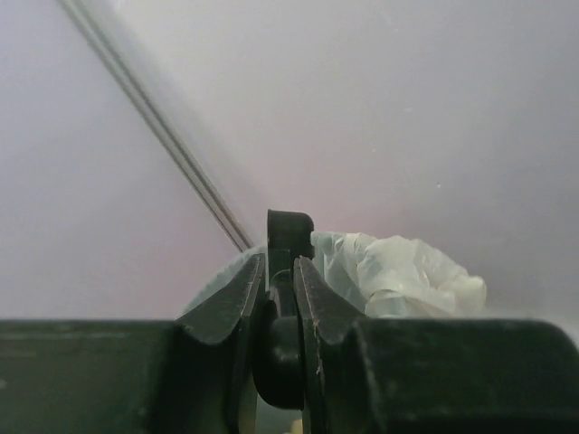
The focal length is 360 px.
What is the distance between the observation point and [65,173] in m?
0.586

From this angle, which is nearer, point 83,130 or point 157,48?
point 157,48

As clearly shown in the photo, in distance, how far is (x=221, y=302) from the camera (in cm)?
9.3

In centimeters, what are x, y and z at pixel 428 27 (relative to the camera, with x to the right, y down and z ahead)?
(12.7, -17.1, 31.1)

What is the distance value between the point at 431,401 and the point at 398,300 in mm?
245

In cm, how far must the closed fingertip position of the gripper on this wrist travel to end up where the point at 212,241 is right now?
65.7

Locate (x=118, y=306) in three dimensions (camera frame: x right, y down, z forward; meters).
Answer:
(-0.308, 0.158, 0.657)

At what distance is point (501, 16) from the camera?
10.86 inches

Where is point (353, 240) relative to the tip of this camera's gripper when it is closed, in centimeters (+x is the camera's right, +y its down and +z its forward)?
(6.6, 0.1, 18.0)

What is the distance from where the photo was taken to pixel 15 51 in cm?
53.4

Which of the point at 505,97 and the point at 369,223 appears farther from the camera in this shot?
the point at 369,223

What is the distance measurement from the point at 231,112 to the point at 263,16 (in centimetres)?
17.2

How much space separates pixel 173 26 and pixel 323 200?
0.331 m

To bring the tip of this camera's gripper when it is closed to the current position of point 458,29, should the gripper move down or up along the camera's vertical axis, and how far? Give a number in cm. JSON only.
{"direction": "up", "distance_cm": 18.1}

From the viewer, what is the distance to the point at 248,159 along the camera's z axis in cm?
60.9

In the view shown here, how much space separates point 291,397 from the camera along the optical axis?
0.290 ft

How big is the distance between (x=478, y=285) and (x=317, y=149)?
28.1 centimetres

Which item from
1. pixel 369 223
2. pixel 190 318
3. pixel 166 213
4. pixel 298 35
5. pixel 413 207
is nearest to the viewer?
pixel 190 318

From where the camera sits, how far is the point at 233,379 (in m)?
0.060

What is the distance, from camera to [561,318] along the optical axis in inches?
17.41

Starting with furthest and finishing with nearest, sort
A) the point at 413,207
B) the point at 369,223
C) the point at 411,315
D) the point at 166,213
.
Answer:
the point at 166,213 > the point at 369,223 > the point at 413,207 > the point at 411,315

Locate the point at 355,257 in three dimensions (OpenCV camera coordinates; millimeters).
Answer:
(64, 32, 320)

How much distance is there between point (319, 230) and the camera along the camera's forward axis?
62.6 centimetres

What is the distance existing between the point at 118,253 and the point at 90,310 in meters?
0.109

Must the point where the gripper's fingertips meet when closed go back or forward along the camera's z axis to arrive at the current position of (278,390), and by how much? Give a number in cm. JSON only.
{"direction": "back", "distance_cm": 6.0}

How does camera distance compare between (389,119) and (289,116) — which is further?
(289,116)

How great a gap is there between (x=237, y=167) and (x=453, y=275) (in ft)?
1.468
